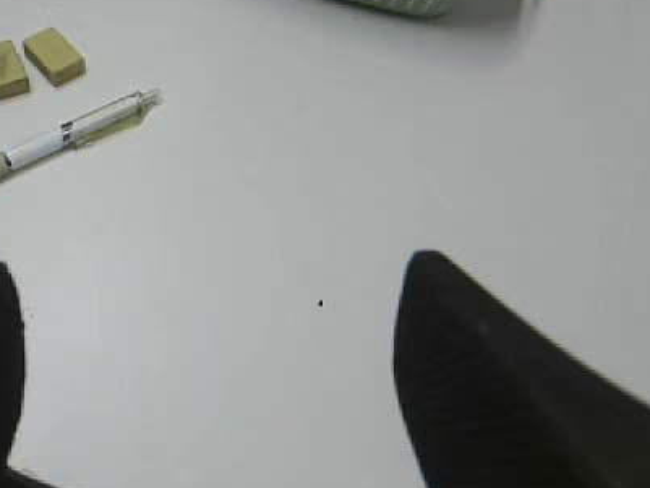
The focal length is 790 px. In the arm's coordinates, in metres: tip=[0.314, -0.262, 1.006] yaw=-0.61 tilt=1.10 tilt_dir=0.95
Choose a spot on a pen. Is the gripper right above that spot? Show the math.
Pen: pixel (127, 111)
Spot straight below the gripper: below the picture
Offset right in the picture ~ -0.035 m
Offset up in the picture ~ 0.238 m
Picture right, in the arm's axes = (cos(yaw), sin(yaw)) = (cos(-0.61), sin(-0.61)) = (0.820, -0.573)
Picture up, in the arm's axes = (-sin(yaw), cos(yaw)) = (0.573, 0.820)
Move = offset right * picture right + offset up * picture up = -0.035 * (0.820, -0.573) + 0.238 * (0.573, 0.820) = (0.108, 0.215) m
Goal = tip + move = (0.314, -0.262) + (0.108, 0.215) = (0.422, -0.047) m
Distance to move = sqrt(0.108**2 + 0.215**2) = 0.241 m
Lined up (within 0.02 m)? 0.241 >= 0.02, so no
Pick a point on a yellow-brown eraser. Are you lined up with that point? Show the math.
Yellow-brown eraser: pixel (47, 49)
Spot straight below the gripper: below the picture
Offset right in the picture ~ -0.083 m
Offset up in the picture ~ 0.275 m
Picture right, in the arm's axes = (cos(yaw), sin(yaw)) = (cos(-0.61), sin(-0.61)) = (0.820, -0.573)
Picture up, in the arm's axes = (-sin(yaw), cos(yaw)) = (0.573, 0.820)
Move = offset right * picture right + offset up * picture up = -0.083 * (0.820, -0.573) + 0.275 * (0.573, 0.820) = (0.090, 0.273) m
Goal = tip + move = (0.314, -0.262) + (0.090, 0.273) = (0.404, 0.011) m
Distance to move = sqrt(0.090**2 + 0.273**2) = 0.287 m
Lined up (within 0.02 m)? 0.287 >= 0.02, so no
